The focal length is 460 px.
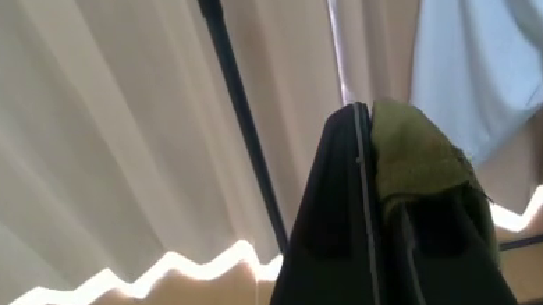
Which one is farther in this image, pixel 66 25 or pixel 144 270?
pixel 144 270

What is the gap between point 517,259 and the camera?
991 mm

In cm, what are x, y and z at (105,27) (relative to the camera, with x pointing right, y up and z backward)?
(-25.7, 19.7, -73.7)

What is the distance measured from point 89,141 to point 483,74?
0.761m

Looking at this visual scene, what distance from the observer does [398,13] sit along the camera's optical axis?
75.0cm

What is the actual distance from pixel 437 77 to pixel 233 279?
2.370 feet

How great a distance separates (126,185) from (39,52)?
339mm

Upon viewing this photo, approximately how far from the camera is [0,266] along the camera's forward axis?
1.168 m

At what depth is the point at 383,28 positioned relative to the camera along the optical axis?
765 mm

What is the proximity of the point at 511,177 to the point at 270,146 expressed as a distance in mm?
567

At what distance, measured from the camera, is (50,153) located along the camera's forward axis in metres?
0.929

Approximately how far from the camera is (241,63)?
2.670 feet

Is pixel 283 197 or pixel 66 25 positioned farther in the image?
pixel 283 197

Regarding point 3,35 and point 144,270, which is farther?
point 144,270

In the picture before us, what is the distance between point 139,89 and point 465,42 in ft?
1.859

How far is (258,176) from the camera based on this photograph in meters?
0.734

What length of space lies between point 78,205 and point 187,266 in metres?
0.318

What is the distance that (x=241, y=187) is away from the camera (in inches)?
38.37

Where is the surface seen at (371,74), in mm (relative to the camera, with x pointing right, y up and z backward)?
(177, 140, -785)

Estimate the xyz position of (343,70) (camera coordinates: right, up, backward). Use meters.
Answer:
(0.129, 0.148, -0.796)

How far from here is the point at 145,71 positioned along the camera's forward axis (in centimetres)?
80.4
